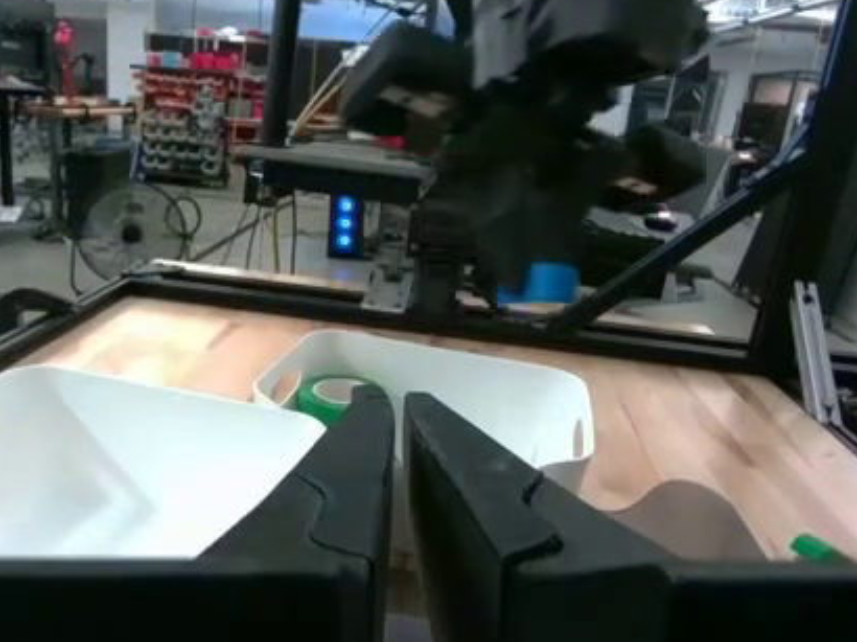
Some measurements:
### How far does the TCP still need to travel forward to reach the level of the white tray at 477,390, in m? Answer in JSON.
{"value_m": 0.340}

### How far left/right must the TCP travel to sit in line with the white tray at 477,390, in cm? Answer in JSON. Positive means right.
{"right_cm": 9.0}

